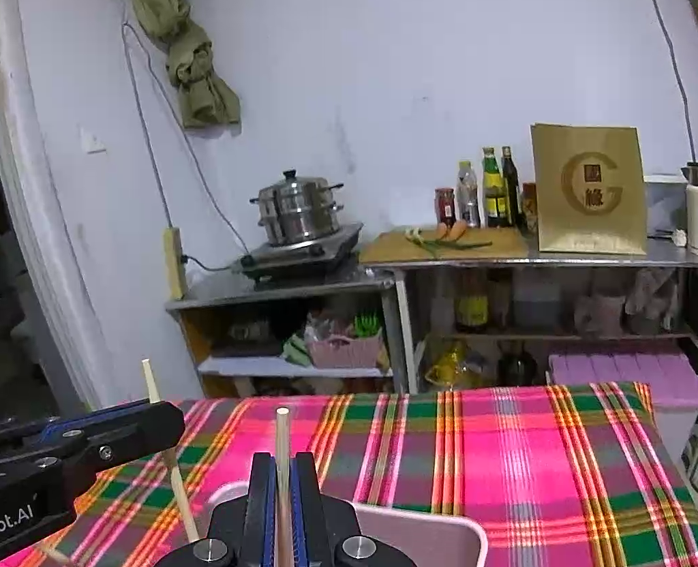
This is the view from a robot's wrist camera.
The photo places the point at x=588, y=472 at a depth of 33cm.
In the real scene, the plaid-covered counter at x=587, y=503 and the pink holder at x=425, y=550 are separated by 22cm, point to point.
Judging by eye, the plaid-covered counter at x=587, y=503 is 29cm from the camera.
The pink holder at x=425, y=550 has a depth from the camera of 17cm.
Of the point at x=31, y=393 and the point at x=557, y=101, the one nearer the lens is the point at x=557, y=101.
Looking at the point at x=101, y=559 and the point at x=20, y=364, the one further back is the point at x=20, y=364.
